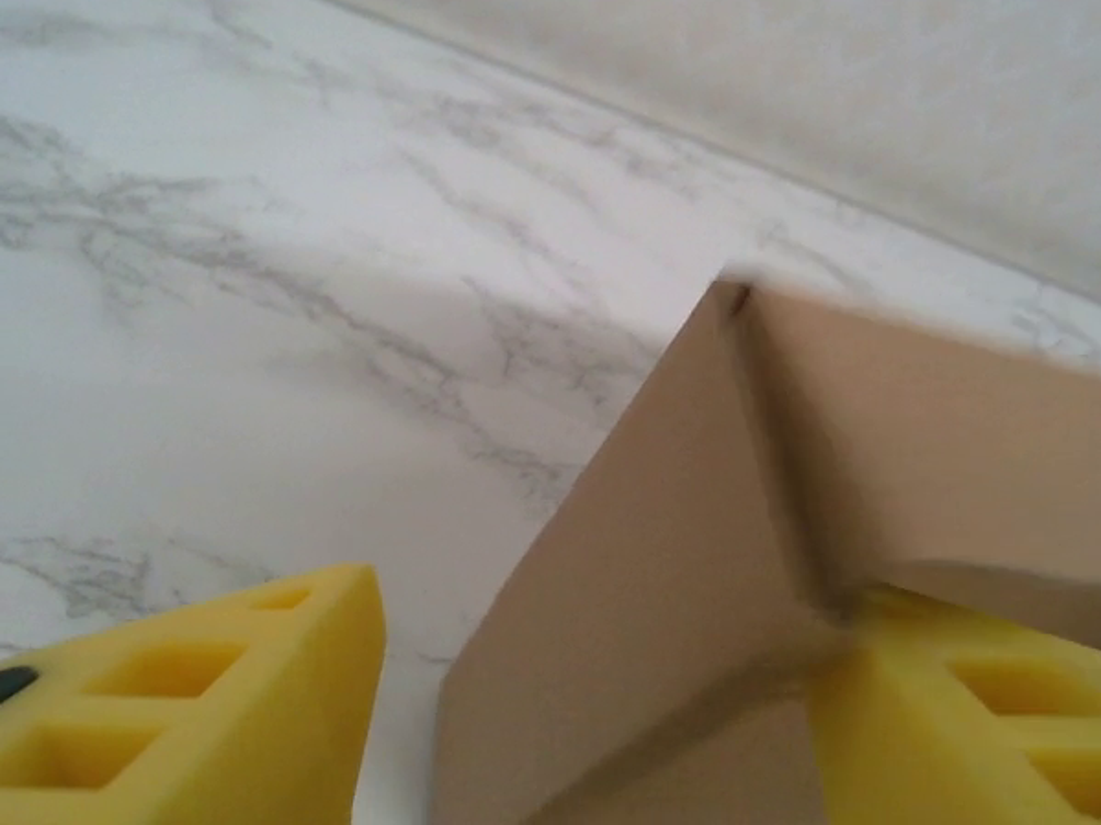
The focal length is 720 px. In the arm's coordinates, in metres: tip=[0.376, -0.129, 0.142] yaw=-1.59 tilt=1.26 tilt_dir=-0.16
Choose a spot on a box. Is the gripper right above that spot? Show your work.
Box: pixel (811, 452)
Where the gripper would land: (390, 794)
Error right in the image ≈ 0.012 m
Error up in the image ≈ 0.006 m
Image right, in the arm's axes = (cos(yaw), sin(yaw)) = (cos(-1.59), sin(-1.59)) = (-0.019, -1.000)
Image up, in the arm's axes = (-sin(yaw), cos(yaw)) = (1.000, -0.019)
Move = error right × image right + error up × image up = 0.012 × (-0.019, -1.000) + 0.006 × (1.000, -0.019) = (0.006, -0.012) m
Target = tip + move = (0.376, -0.129) + (0.006, -0.012) = (0.382, -0.141) m
Distance to move = √(0.006² + (-0.012)²) = 0.013 m
Lined up (within 0.02 m)? 0.013 < 0.02, so yes
